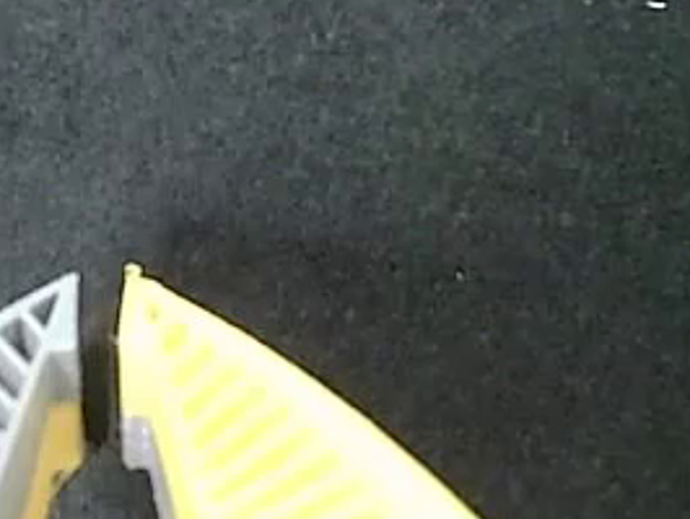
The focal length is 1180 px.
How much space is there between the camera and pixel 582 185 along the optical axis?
142 millimetres

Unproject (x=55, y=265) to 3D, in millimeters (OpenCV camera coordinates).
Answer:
(-33, 1, 135)

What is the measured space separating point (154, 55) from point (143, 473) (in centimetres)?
4.8

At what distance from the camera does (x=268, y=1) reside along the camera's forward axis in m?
0.138

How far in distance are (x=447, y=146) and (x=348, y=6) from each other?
0.79 inches

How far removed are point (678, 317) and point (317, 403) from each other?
0.176 ft

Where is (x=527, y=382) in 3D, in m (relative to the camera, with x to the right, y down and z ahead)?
(0.020, 0.013, 0.140)

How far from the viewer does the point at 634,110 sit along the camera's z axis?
14.2 cm

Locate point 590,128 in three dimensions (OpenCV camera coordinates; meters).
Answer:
(0.028, -0.015, 0.142)

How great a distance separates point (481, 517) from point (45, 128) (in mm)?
66

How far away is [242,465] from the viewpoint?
9.8cm

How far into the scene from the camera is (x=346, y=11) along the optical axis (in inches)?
5.46

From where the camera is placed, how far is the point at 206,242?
5.41 inches

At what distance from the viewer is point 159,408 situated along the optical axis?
106mm

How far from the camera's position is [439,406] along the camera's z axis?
0.139m

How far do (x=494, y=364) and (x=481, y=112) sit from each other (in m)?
0.029

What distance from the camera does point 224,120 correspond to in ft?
0.451

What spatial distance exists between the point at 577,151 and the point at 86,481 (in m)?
0.068
